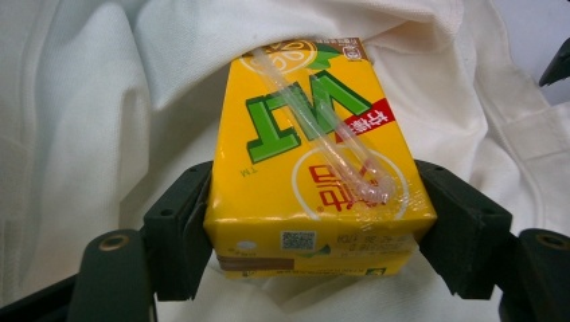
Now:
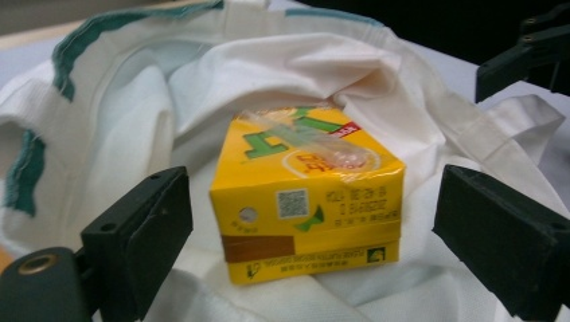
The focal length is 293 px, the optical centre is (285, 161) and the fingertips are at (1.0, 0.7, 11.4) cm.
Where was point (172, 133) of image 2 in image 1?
[148, 113]
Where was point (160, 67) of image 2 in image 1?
[120, 4]
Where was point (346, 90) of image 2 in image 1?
[377, 40]
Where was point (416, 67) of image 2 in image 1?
[478, 17]
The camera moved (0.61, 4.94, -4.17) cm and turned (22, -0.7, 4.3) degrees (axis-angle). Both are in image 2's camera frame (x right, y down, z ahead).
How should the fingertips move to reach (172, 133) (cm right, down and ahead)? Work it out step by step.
In image 1: (148, 113)
Lens distortion: small
Without the rotation = (148, 113) rotated by (-22, 0.7, -4.3) degrees = (151, 237)
Parallax in y = 237 - 133 = 104 px
Pixels from centre = 237 - 161 = 76 px
Depth = (focal length * move down - pixels from centre * move ahead) / parallax = (293 * 4.94 - 76 * (-4.17)) / 104 = (1447.42 - (-316.92)) / 104 = 1764.34 / 104 = 17.0 cm
Right of the camera = (x - centre x) * depth / focal length = (172 - 285) * 17.0 / 293 = -6.6 cm
Down from the camera = (y - centre y) * depth / focal length = (133 - 161) * 17.0 / 293 = -1.6 cm
From the fingertips = (right, down, depth) - fingertips = (-6.6, -1.6, 17.0) - (1.0, 0.7, 11.4) = (-7.6, -2.3, 5.6) cm
Between the fingers? no
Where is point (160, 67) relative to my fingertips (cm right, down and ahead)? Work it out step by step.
In image 1: (120, 4)
Lens distortion: small
Without the rotation = (120, 4) rotated by (-22, 0.7, -4.3) degrees = (136, 140)
Parallax in y = 140 - 67 = 73 px
Pixels from centre = 140 - 161 = -21 px
Depth = (focal length * move down - pixels from centre * move ahead) / parallax = (293 * 4.94 - (-21) * (-4.17)) / 73 = (1447.42 - 87.57) / 73 = 1359.85 / 73 = 18.6 cm
Right of the camera = (x - centre x) * depth / focal length = (160 - 285) * 18.6 / 293 = -7.9 cm
Down from the camera = (y - centre y) * depth / focal length = (67 - 161) * 18.6 / 293 = -6.0 cm
From the fingertips = (right, down, depth) - fingertips = (-7.9, -6.0, 18.6) - (1.0, 0.7, 11.4) = (-8.9, -6.7, 7.2) cm
Between the fingers? no
